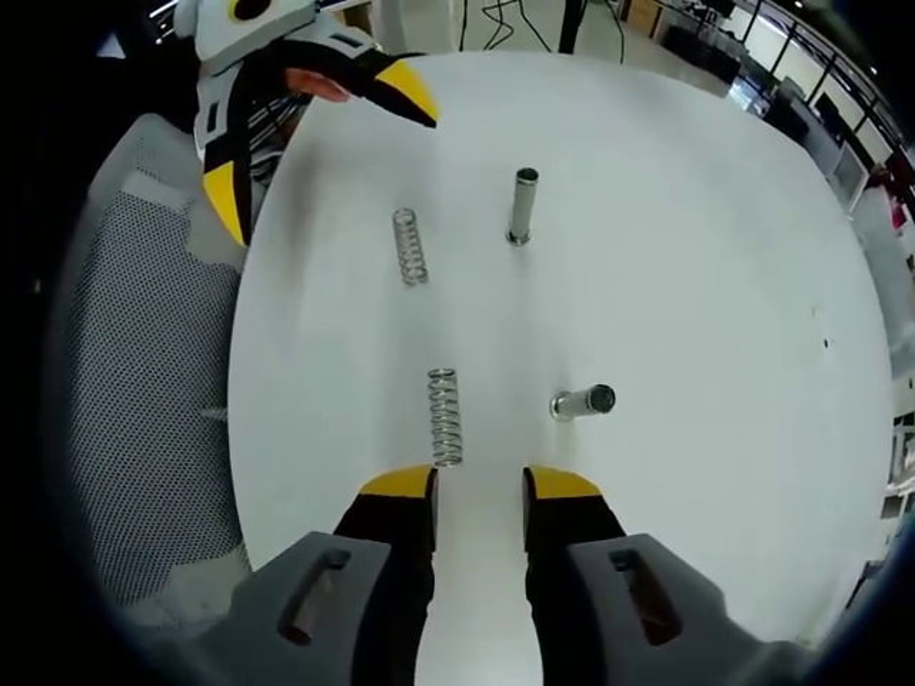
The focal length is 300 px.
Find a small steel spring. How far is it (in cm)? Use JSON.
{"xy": [443, 379], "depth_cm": 16.5}
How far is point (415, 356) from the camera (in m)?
0.170
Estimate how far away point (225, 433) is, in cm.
18.7
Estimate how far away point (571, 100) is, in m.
0.244
